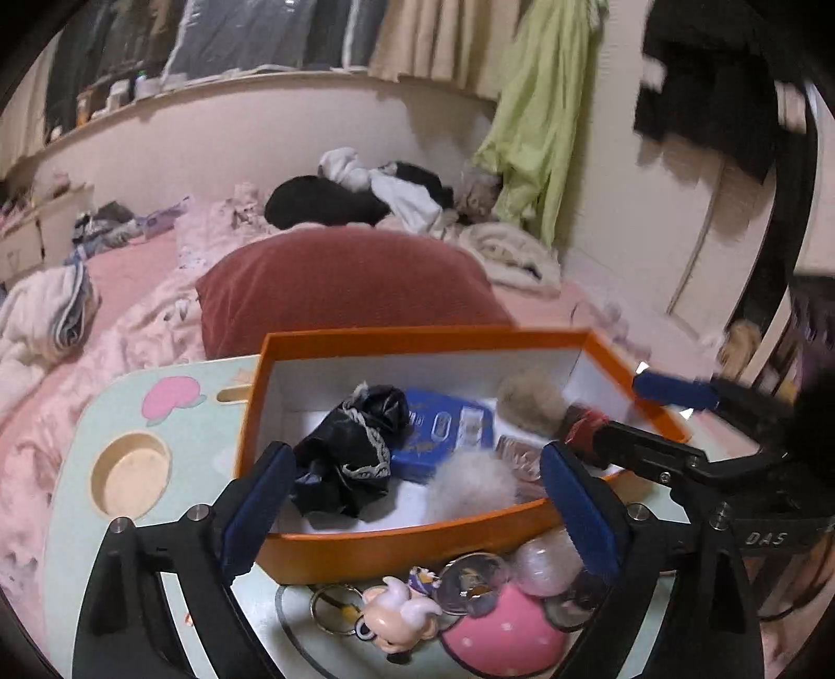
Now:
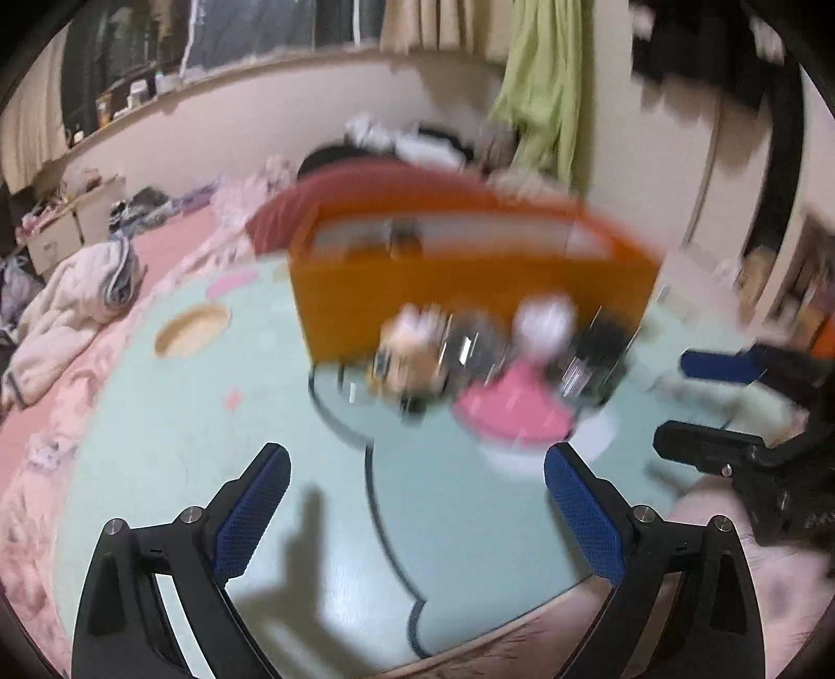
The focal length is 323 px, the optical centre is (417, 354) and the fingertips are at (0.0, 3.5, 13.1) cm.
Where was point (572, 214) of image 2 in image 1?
[579, 340]
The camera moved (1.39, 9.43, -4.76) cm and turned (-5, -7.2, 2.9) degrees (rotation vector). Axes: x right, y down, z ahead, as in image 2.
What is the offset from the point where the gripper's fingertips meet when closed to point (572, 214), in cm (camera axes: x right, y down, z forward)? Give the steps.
Match in image 1: (579, 340)
Lens distortion: too large to triangulate
Estimated depth ≈ 25.3 cm
Right of the camera ≈ 14.3 cm
Down from the camera ≈ -12.9 cm
Offset = (right, down, depth) - fingertips = (14.3, -12.9, 25.3) - (0.0, 3.5, 13.1) = (14.3, -16.4, 12.2) cm
Between the fingers? no
